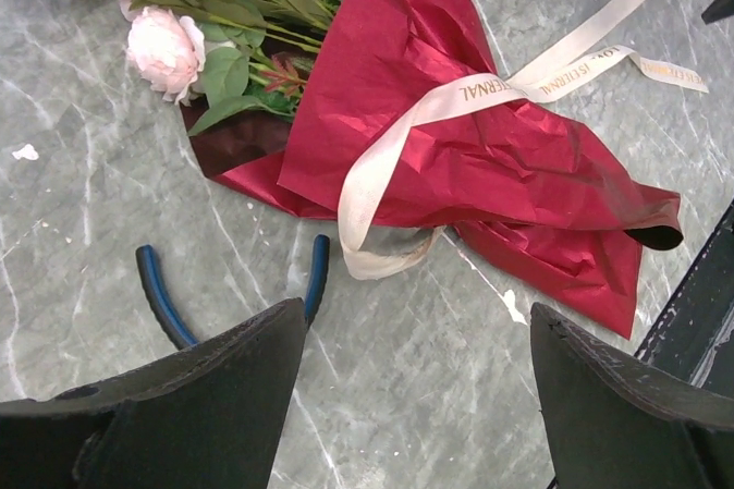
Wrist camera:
Q: If the image were flipped top to bottom before planning, on which side, left or right, would the pink rose seen at [166, 53] appear?
[a] left [b] right
A: a
Q: Suppose the planner flips the frame vertically. Which side, left or right, holds the pink rose seen at [166, 53]?
[a] right [b] left
A: b
